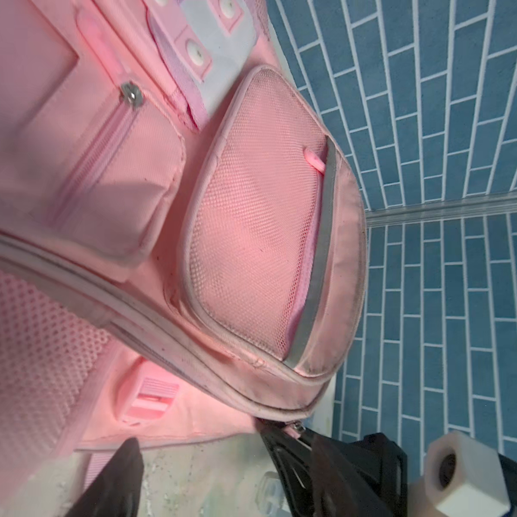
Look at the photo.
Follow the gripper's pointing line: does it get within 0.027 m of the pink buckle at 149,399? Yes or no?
no
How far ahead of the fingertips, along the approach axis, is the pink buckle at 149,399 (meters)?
roughly 0.060 m
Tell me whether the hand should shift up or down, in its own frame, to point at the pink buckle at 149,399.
down
